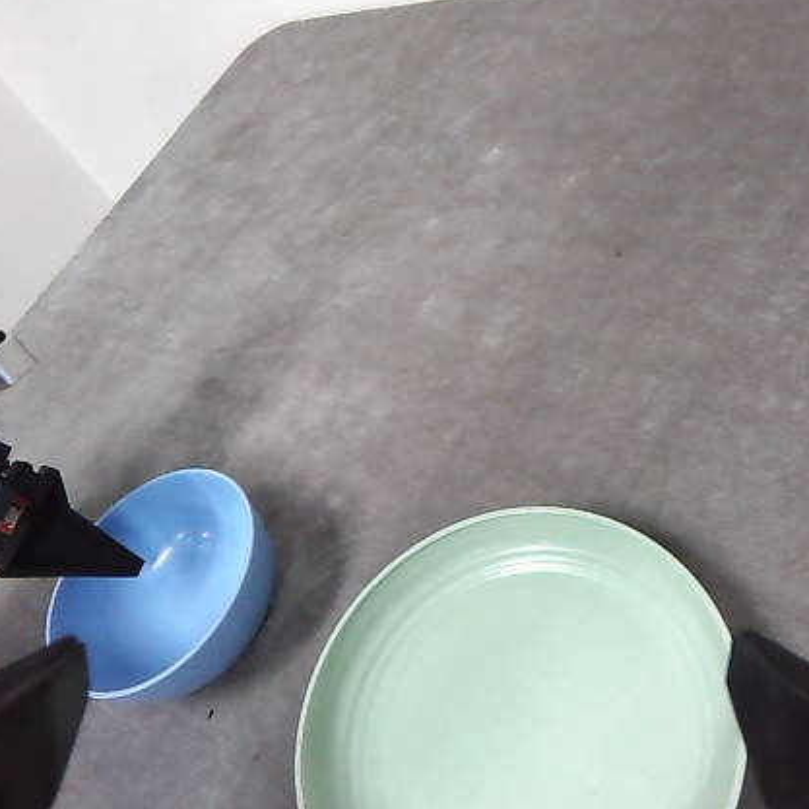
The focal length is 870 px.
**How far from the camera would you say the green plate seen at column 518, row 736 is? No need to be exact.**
About 38cm

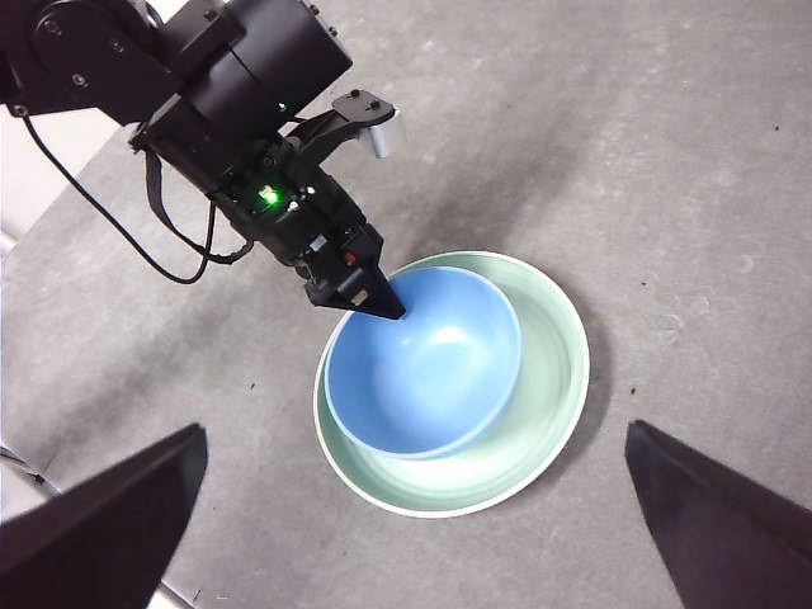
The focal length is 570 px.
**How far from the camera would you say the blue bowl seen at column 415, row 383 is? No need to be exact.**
About 41cm

